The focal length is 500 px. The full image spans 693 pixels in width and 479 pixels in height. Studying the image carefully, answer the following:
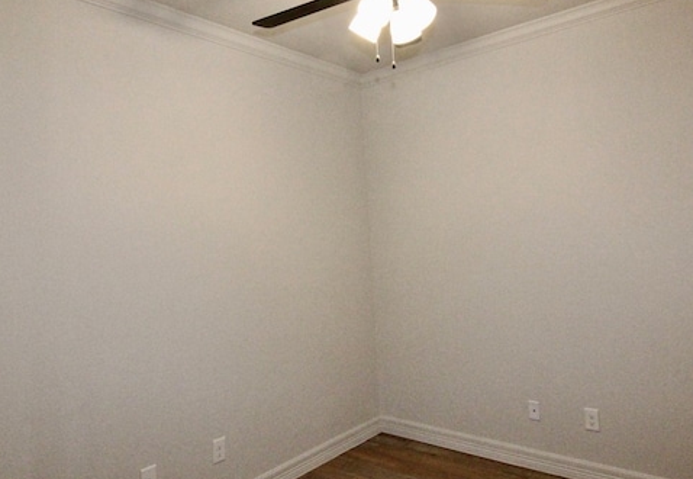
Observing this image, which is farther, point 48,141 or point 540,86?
point 540,86

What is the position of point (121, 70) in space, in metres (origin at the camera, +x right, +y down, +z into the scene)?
(-1.07, -0.81, 2.35)

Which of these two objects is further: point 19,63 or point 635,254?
point 635,254

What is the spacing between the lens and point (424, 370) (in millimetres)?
3477

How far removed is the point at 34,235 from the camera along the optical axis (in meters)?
2.05

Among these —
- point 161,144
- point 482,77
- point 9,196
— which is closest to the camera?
point 9,196

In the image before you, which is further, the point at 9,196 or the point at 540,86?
the point at 540,86

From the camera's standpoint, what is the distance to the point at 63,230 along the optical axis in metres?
2.14

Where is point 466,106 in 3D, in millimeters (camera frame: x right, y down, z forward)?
(773, -860, 3197)

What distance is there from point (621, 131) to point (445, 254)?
1258 mm

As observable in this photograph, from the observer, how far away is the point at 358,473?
305 centimetres

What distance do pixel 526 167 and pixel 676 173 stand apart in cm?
75

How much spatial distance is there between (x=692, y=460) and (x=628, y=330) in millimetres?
662

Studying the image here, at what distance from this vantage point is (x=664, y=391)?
2.57 m

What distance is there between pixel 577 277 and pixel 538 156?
0.73 m

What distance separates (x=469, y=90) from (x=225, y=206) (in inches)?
67.0

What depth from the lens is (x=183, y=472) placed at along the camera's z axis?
2.51 metres

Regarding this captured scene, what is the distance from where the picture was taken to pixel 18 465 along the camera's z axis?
6.50 ft

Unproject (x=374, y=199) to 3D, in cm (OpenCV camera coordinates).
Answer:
(21, -30, 369)

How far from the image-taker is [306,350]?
3.19 metres

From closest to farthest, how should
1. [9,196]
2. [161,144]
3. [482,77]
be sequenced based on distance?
[9,196] → [161,144] → [482,77]

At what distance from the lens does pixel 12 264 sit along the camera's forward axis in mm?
1987

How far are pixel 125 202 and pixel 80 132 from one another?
36cm
